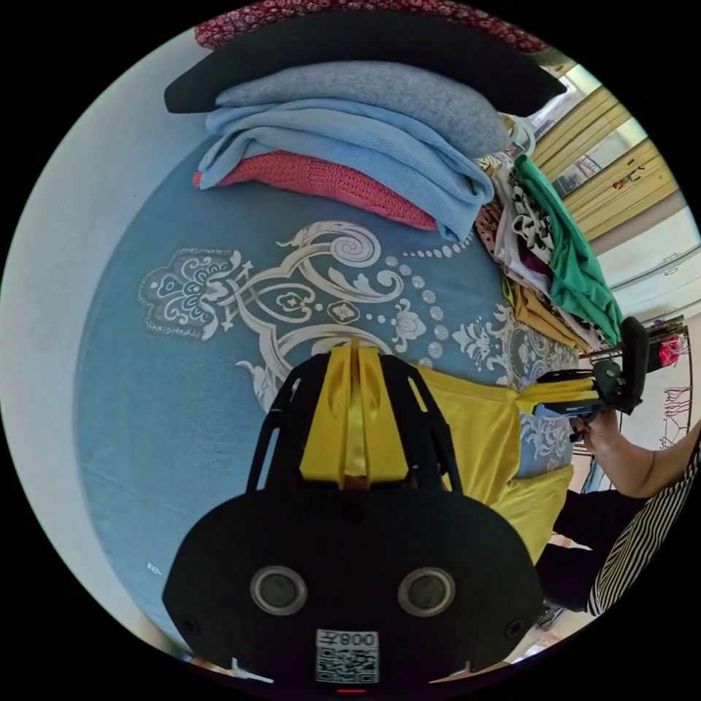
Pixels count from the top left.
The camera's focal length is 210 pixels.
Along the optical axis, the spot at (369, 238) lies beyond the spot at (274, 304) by 40mm.
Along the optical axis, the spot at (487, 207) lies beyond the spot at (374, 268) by 69mm.
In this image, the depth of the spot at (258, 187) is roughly 205mm.
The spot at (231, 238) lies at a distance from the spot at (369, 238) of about 167mm.
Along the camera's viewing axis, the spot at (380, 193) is 188mm out.
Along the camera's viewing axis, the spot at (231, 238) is 189mm out.
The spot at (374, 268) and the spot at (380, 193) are 90mm apart.
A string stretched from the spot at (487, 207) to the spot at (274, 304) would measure 445mm.
